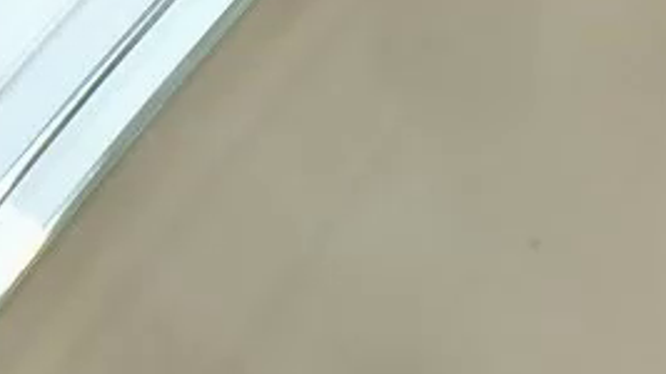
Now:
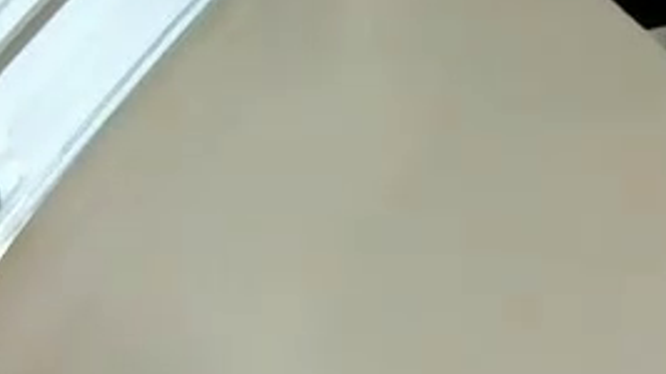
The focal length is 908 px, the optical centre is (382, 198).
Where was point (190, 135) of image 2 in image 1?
[243, 240]
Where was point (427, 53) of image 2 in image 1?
out of view
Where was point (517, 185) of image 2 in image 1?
out of view
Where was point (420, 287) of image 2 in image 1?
out of view
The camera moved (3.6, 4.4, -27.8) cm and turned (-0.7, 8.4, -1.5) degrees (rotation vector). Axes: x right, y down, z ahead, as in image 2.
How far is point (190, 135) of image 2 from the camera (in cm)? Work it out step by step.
In image 1: (243, 240)
Lens distortion: small
With the camera's turn undone = (243, 240) rotated by (0.7, -8.4, 1.5) degrees = (102, 225)
Parallax in y = 225 - 135 = 90 px
Pixels from centre = 225 - 198 = 27 px
Depth = (focal length · move down - pixels from centre · move ahead) / parallax = (908 · 4.4 - 27 · (-27.8)) / 90 = (3995.2 - (-750.6)) / 90 = 4745.8 / 90 = 52.7 cm
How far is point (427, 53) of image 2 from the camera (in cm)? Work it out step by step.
In image 1: out of view, so can't triangulate
Depth ≈ 58.6 cm
